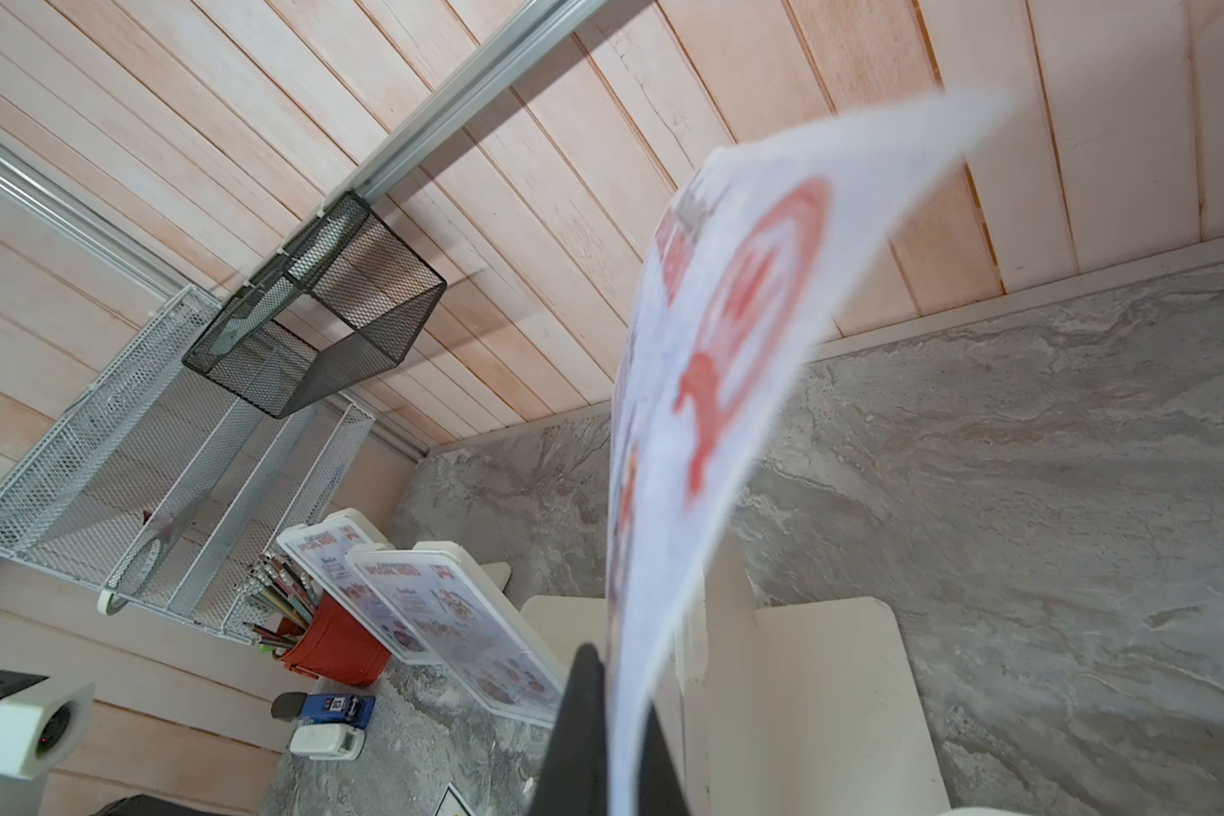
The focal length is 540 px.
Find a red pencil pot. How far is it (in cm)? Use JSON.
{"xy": [339, 651], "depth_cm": 68.0}
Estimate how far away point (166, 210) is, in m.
0.718
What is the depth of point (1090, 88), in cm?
34.3
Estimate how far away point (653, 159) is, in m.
0.480
